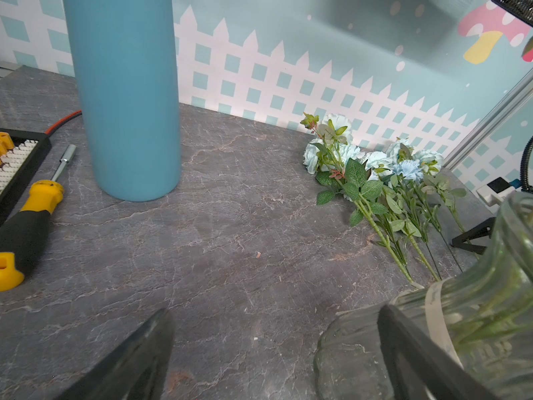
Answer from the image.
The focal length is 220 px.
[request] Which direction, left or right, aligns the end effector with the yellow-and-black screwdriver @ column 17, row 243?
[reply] left
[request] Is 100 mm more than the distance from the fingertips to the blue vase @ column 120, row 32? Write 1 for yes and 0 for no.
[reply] 0
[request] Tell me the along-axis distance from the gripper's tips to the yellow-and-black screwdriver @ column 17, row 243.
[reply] 0.088 m
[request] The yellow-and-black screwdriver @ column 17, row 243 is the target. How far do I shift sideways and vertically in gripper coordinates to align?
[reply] 0.216 m left and 0.032 m down
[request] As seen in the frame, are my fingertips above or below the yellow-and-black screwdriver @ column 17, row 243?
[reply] below
